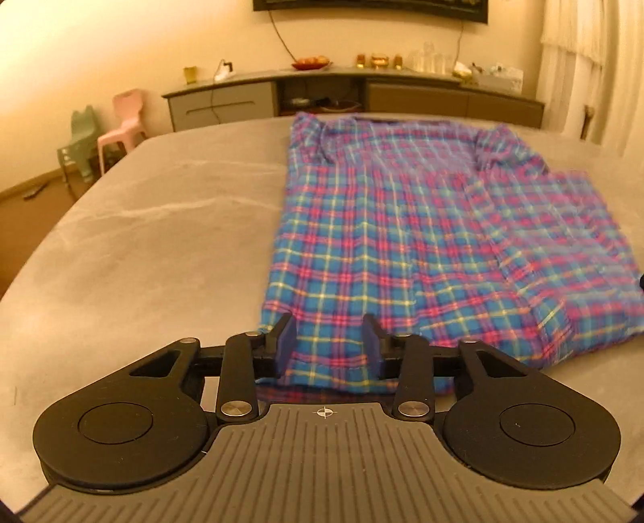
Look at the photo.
| range to the long sideboard seen at 354,93 (feet) | 5.3 |
| farther target (the spot at pixel 154,167, the grey marble table seen at 141,242) | spot at pixel 154,167 |
| range to the spot at pixel 467,111 (feet) | 4.9 |
| estimated 3D distance, the grey marble table seen at 141,242 to the long sideboard seen at 354,93 (feet) | 5.6 |
| depth reading for the spot at pixel 362,51 (feet) | 5.1 |
| depth at the spot at pixel 317,16 (feet) | 4.5 |
| the spot at pixel 433,98 depth estimate (feet) | 4.7 |
